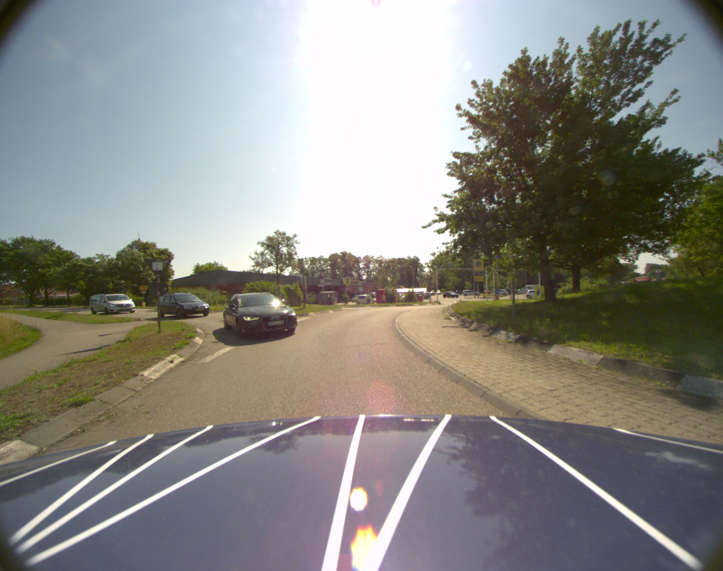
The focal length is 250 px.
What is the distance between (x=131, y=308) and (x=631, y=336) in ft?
107

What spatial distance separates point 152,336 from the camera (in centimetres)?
965

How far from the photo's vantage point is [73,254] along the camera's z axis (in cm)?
5230

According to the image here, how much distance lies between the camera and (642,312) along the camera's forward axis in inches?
270

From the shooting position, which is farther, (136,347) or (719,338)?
(136,347)

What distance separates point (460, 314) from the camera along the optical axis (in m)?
10.3

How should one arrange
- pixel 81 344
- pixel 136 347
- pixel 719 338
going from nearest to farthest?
1. pixel 719 338
2. pixel 136 347
3. pixel 81 344

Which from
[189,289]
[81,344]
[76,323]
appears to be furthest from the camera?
[189,289]

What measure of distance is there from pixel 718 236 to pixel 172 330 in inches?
1080

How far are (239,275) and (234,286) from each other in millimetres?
2555

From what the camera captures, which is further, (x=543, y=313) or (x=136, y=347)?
(x=543, y=313)

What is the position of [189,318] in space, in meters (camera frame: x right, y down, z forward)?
(-11.45, 2.02, 16.80)

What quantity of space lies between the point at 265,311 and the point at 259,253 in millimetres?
9469

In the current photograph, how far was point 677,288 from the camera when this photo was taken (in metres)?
8.42

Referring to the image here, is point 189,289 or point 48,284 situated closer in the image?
point 189,289

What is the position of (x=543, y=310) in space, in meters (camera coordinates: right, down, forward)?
(6.97, 0.85, 9.80)

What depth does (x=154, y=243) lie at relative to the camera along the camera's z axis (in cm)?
4651

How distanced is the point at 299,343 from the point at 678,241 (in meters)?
24.3

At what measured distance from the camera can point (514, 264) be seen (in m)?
16.8

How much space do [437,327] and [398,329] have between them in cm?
130

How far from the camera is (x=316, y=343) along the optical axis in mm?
7538

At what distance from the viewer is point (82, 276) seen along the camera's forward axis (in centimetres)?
4040

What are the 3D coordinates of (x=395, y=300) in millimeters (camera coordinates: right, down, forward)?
(4336, 1628, 33875)
